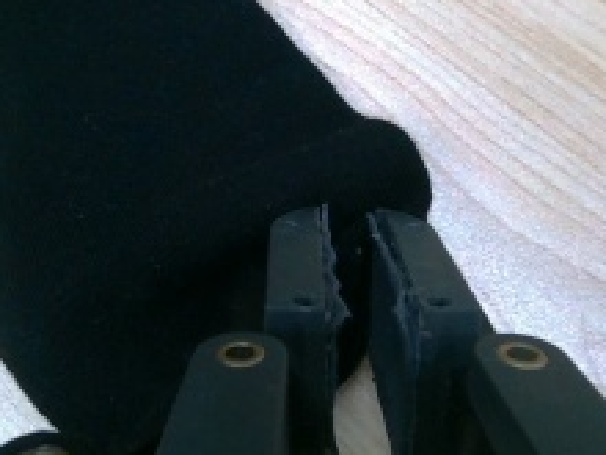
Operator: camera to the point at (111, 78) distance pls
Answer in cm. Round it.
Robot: ~12 cm.
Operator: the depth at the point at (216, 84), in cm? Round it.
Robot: ~12 cm.
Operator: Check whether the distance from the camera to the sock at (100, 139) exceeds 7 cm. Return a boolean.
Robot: True
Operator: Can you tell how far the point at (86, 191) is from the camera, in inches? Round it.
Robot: ~4 in.
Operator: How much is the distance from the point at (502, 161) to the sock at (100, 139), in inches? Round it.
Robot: ~3 in.
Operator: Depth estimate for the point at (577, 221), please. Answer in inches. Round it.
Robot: ~5 in.
